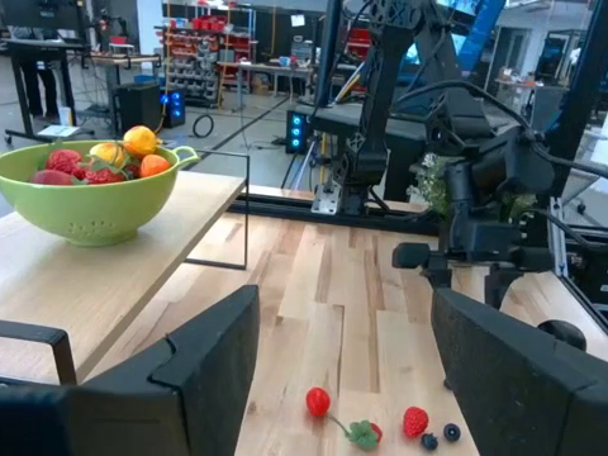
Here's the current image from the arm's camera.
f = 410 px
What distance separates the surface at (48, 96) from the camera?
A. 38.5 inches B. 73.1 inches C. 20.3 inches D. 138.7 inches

D

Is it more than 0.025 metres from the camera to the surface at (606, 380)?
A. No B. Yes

B

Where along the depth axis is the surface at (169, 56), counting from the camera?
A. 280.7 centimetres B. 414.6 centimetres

B

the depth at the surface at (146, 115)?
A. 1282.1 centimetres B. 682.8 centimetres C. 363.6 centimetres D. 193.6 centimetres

C

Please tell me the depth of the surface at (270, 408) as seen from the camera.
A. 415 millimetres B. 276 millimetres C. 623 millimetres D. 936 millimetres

A

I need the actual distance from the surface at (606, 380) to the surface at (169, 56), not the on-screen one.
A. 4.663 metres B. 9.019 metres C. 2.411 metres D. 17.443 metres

A

